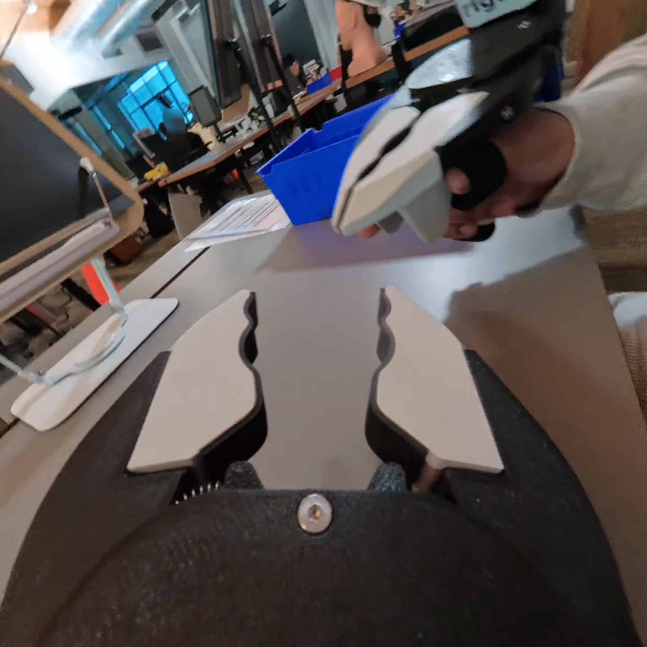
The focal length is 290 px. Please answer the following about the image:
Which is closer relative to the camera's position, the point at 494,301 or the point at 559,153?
the point at 559,153

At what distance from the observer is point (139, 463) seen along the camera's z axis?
62 millimetres

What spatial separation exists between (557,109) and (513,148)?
4.6 centimetres

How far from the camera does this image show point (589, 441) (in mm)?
144

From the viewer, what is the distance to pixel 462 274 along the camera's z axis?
0.851ft

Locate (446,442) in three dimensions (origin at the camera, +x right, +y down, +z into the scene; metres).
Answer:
(0.028, 0.027, 0.066)

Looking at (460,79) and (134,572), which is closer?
(134,572)

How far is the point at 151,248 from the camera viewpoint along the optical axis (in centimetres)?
399.0

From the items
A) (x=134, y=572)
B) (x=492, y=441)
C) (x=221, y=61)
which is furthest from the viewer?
(x=221, y=61)

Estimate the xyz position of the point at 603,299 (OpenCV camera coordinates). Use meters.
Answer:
(0.185, -0.017, 0.193)

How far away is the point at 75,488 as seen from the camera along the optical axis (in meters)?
0.057

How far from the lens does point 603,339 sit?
17.5 cm

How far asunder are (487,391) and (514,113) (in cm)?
13.7

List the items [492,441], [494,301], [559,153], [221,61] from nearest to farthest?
1. [492,441]
2. [559,153]
3. [494,301]
4. [221,61]

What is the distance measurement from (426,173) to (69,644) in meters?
0.172

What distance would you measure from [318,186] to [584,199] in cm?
31.2

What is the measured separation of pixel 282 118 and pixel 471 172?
3126 mm

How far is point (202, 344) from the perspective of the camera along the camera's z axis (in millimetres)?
94

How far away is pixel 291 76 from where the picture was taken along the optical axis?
11.404 ft

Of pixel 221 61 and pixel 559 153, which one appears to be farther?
pixel 221 61

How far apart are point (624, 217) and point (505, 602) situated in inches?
69.80

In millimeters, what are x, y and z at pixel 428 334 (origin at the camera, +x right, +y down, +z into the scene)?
(36, 3, 99)

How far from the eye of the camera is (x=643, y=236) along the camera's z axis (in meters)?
1.115
